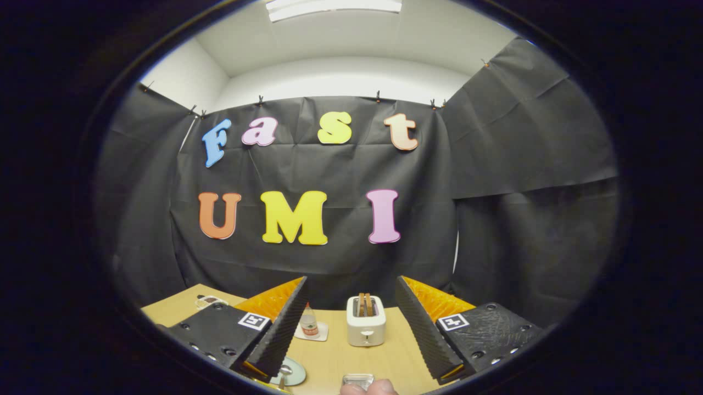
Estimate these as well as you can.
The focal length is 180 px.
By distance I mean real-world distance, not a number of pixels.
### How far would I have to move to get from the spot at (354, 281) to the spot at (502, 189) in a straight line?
0.824 metres

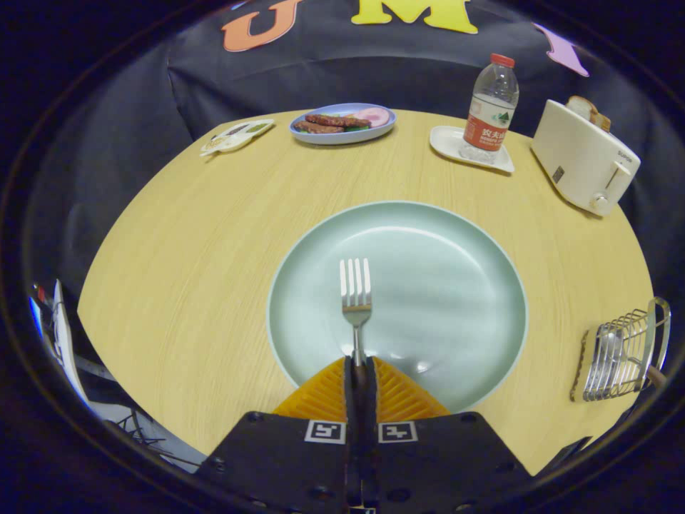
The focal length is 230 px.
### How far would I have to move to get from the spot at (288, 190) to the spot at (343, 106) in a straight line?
0.326 metres

